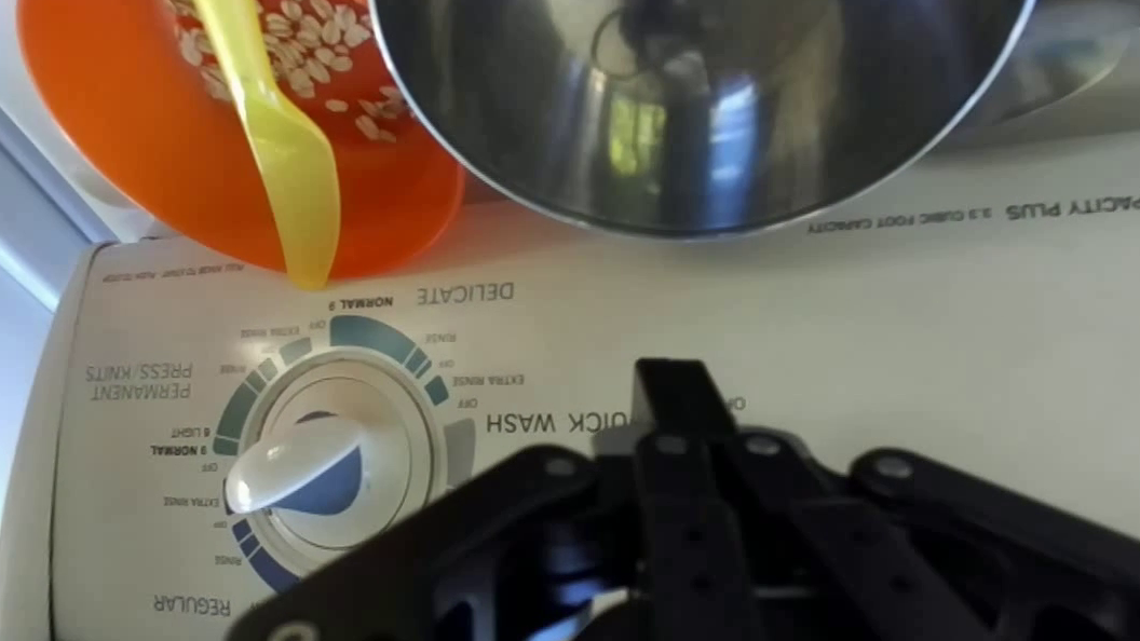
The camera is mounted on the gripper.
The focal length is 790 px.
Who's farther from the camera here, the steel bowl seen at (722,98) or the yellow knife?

Probably the yellow knife.

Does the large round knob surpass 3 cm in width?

nope

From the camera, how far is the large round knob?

The camera is 21.7 cm from the large round knob.

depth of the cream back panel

Its depth is about 20.0 cm.

